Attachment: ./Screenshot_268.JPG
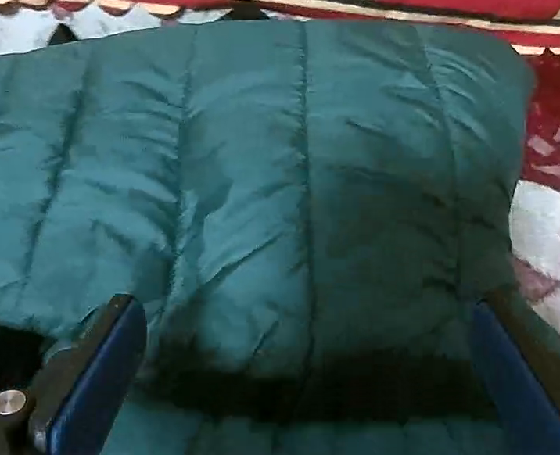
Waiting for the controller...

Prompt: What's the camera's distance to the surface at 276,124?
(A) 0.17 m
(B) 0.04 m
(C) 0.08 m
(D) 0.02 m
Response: A

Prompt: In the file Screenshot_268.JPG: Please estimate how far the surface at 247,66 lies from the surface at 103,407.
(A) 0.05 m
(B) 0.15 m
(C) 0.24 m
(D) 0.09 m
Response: B

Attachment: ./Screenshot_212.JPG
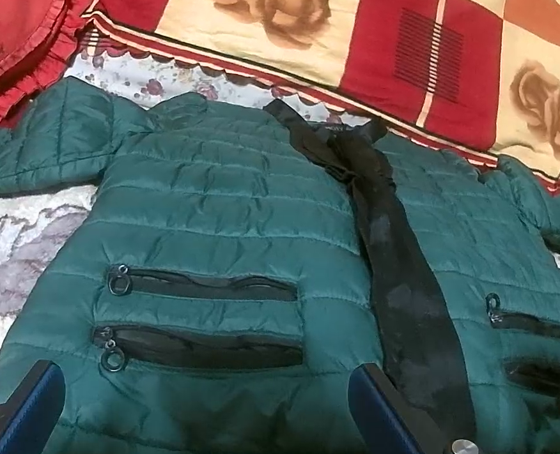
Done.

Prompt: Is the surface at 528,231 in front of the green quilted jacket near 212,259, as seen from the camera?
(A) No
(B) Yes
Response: A

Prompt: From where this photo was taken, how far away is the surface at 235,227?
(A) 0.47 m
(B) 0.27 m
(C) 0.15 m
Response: B

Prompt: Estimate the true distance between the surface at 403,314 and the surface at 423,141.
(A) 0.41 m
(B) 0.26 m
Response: A

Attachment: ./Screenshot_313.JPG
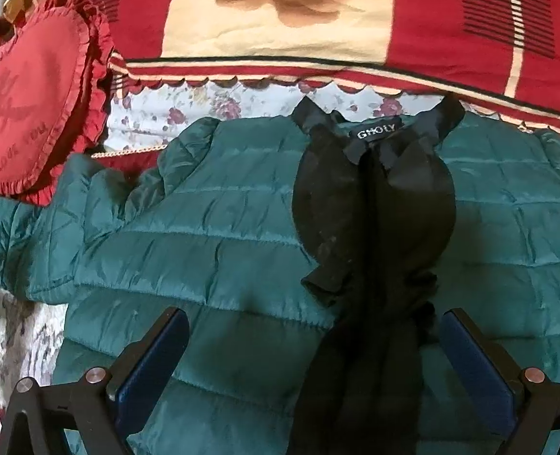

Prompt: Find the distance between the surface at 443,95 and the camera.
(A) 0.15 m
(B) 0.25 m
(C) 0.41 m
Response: B

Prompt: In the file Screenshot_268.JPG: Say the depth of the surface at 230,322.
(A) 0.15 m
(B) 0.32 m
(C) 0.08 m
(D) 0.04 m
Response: A

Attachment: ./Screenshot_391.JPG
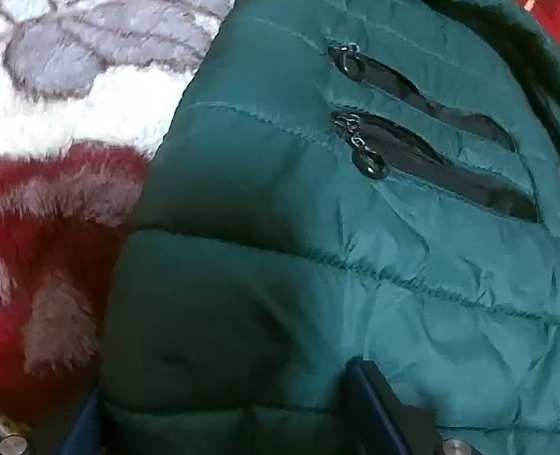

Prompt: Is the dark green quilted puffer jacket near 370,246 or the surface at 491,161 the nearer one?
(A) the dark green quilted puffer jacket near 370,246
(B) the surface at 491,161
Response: A

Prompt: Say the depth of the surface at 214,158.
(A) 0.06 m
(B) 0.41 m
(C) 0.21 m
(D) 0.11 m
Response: D

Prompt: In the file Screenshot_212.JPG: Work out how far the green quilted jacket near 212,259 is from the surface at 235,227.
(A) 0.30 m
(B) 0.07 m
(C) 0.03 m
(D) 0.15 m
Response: C

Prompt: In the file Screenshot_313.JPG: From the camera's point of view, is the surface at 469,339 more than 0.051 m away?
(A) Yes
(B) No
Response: A

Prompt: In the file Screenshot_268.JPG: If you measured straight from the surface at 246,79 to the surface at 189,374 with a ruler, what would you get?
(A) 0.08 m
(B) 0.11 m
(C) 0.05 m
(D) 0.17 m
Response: B

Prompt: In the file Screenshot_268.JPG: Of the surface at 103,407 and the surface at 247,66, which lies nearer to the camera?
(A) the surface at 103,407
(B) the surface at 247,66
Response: A

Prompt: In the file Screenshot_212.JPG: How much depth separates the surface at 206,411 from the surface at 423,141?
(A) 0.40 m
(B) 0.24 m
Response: A

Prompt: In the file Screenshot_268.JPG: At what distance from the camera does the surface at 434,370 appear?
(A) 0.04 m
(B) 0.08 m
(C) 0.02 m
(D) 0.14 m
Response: D

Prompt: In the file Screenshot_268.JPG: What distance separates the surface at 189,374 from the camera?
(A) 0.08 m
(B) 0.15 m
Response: B

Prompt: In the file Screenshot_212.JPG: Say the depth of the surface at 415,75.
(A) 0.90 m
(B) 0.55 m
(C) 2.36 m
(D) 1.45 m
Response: B

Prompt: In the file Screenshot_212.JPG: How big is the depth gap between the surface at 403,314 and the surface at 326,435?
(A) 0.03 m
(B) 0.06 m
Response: B

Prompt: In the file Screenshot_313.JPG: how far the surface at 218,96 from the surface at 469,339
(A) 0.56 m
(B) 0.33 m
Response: B

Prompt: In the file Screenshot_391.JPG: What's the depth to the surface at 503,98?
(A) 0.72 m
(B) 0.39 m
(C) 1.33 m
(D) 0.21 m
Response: D

